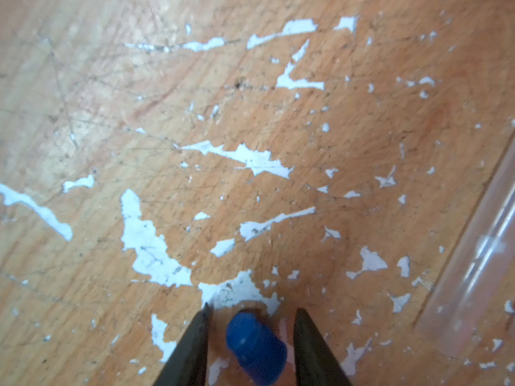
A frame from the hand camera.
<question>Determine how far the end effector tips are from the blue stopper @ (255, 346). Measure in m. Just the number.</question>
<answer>0.009</answer>
